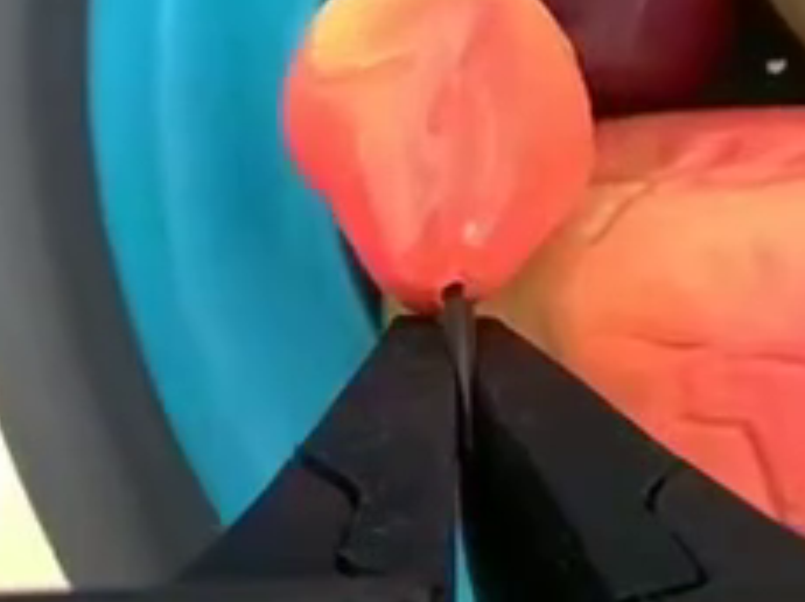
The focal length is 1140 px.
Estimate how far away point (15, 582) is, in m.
0.327
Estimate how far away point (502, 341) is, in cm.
10.0
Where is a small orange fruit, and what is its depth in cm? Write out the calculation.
Location: (435, 131)
Endpoints: (327, 202), (567, 39)
Span in the image = √((567 - 327)² + (202 - 39)²) = 290 px
Real span ≈ 2.9 cm
Distance = focal length · real span / span in the image = 1140 · 2.9 / 290 = 11.4 cm
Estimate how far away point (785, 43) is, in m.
0.142
